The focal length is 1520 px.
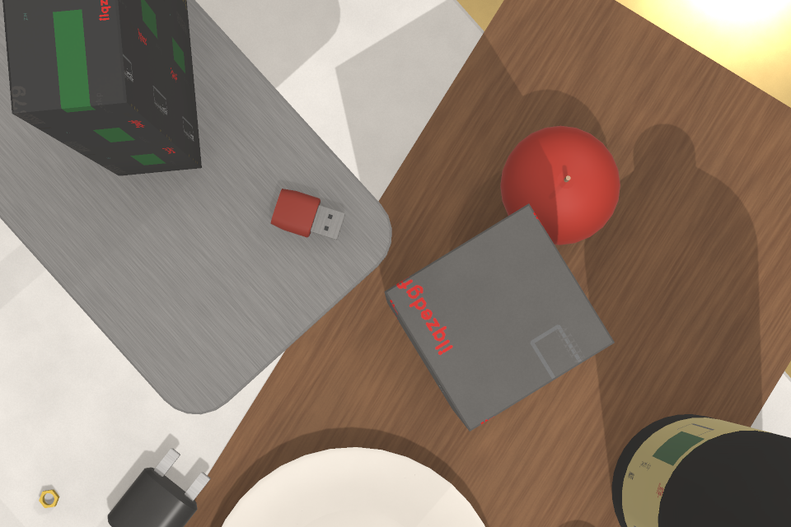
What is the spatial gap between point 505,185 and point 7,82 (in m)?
0.29

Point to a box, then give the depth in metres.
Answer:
(498, 318), 0.672 metres

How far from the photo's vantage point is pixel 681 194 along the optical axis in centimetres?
88.5

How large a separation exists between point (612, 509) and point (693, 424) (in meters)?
0.10

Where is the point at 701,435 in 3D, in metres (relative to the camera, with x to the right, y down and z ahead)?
(0.150, 0.084, 0.748)

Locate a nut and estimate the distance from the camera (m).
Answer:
[43,501], 0.874 m

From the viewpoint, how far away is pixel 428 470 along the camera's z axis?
0.86m

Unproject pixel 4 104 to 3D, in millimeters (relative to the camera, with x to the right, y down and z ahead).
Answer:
(-171, -69, 666)

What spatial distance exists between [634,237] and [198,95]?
0.32 meters

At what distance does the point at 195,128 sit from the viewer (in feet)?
2.15

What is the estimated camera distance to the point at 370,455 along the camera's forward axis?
86.0cm

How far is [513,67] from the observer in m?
0.89

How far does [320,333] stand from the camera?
0.88m

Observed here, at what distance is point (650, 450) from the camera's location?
805mm

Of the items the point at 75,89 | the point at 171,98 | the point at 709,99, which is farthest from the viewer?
the point at 709,99

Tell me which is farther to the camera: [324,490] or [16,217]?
[324,490]

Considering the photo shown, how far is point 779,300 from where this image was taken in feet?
2.90

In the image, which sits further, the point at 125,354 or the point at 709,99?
the point at 709,99
